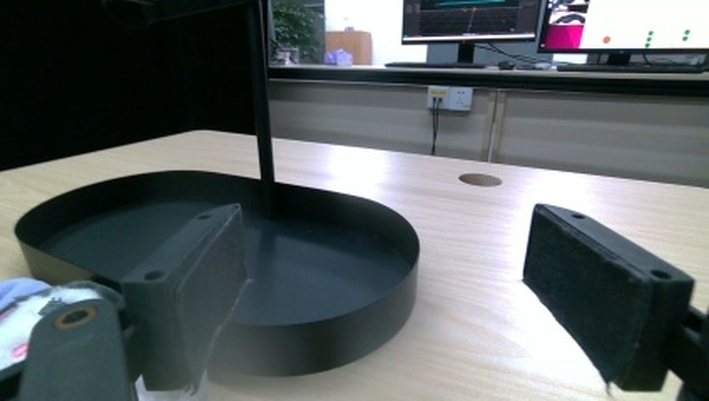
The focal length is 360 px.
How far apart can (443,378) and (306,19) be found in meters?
2.00

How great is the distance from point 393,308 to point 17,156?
1031 millimetres

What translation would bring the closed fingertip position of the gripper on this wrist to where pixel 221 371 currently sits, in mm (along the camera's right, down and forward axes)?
(-71, 74, 56)

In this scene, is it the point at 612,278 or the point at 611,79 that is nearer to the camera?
the point at 612,278

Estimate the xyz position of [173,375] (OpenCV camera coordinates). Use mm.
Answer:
(-32, 32, 65)

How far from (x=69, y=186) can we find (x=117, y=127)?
2.409 ft

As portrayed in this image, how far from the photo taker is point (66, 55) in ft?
2.91

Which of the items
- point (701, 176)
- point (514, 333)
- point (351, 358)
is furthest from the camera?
point (701, 176)

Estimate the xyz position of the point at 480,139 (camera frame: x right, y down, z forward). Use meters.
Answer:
(0.485, -0.232, 1.388)

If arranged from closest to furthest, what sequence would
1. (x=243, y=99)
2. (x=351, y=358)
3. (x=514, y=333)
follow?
(x=351, y=358) → (x=514, y=333) → (x=243, y=99)

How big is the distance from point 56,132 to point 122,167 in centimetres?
60.6

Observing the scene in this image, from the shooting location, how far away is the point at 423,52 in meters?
1.92

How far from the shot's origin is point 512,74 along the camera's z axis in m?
1.22

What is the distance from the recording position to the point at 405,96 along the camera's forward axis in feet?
4.83

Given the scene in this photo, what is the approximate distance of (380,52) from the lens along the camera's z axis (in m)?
2.00

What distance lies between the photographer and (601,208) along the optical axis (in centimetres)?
35.4

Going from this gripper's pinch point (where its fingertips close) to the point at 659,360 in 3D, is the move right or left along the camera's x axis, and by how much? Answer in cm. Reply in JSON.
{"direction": "right", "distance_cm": 4.2}

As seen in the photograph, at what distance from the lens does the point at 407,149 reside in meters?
1.55

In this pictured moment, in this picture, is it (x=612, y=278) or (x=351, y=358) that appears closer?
(x=612, y=278)

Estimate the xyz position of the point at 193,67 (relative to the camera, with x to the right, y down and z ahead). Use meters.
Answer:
(-0.549, -0.453, 1.236)

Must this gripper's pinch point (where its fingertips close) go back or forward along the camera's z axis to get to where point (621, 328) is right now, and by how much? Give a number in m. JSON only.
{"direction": "back", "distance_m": 0.050}

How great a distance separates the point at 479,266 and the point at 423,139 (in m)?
1.29

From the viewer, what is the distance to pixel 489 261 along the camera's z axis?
0.858 ft

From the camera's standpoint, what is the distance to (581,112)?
1173 millimetres

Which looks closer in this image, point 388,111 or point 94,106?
point 94,106

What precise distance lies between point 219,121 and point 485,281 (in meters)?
1.33

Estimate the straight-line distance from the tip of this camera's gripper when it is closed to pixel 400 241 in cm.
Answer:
14.7
